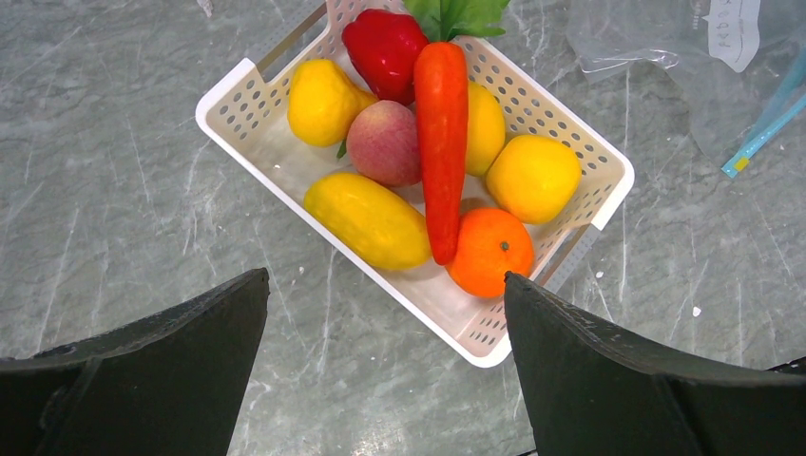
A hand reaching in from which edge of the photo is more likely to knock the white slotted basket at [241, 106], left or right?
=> Left
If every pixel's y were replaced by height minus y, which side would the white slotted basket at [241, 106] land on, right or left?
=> Left
